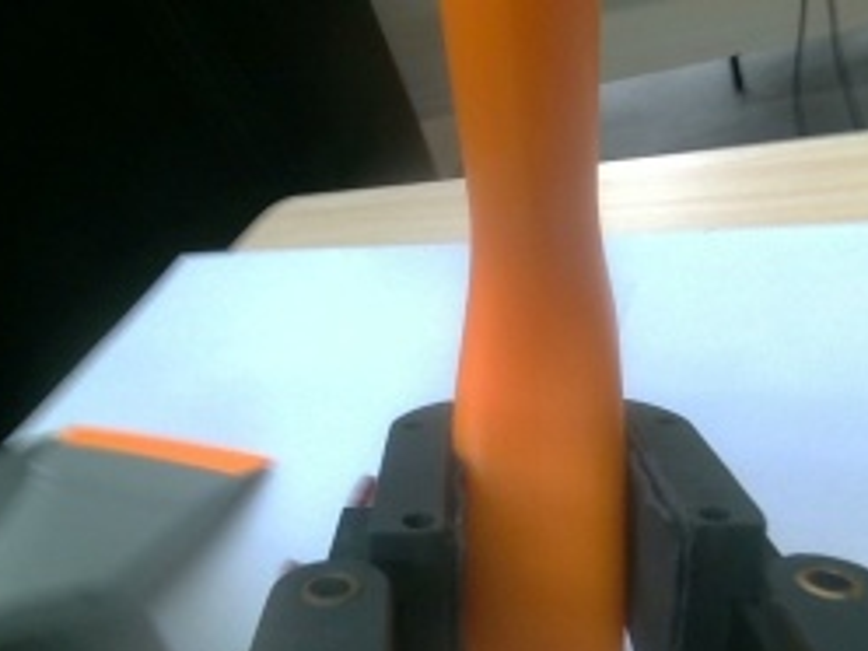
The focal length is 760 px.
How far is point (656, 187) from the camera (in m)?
0.414
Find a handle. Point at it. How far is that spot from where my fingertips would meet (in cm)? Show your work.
Where the fingertips would meet: at (524, 463), depth ~ 11.2 cm
Handle: at (537, 400), depth ~ 8.6 cm
Forward = object depth - fingertip depth = 8.6 - 11.2 = -2.6 cm
Right of the fingertips ~ -0.1 cm
Down from the fingertips ~ -0.9 cm
Straight-line distance = sqrt(forward**2 + right**2 + down**2) = sqrt((-2.6)**2 + (-0.1)**2 + (-0.9)**2) = 2.8 cm
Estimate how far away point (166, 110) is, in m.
1.249
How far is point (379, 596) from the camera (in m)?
0.069
